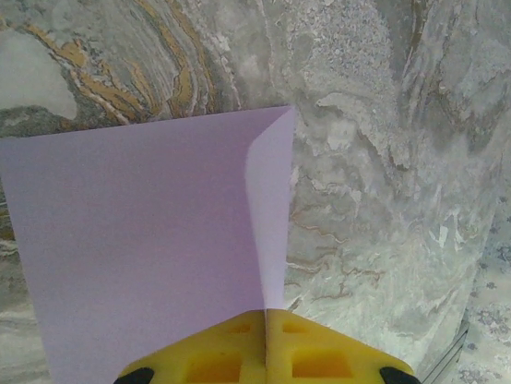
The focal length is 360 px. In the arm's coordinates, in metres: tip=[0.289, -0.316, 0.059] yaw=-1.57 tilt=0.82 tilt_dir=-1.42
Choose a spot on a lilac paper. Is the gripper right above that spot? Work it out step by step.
Lilac paper: at (132, 221)
Where the gripper would land: (171, 271)
Error right in the image ≈ -0.011 m
Error up in the image ≈ 0.022 m
Image right, in the arm's axes = (cos(yaw), sin(yaw)) = (cos(-1.57), sin(-1.57)) = (0.001, -1.000)
Image up, in the arm's axes = (-sin(yaw), cos(yaw)) = (1.000, 0.001)
Move = error right × image right + error up × image up = -0.011 × (0.001, -1.000) + 0.022 × (1.000, 0.001) = (0.022, 0.011) m
New position = tip + move = (0.289, -0.316) + (0.022, 0.011) = (0.311, -0.305) m
Length of the move = √(0.022² + 0.011²) = 0.025 m
Lined up (within 0.02 m)? 0.025 ≥ 0.02, so no
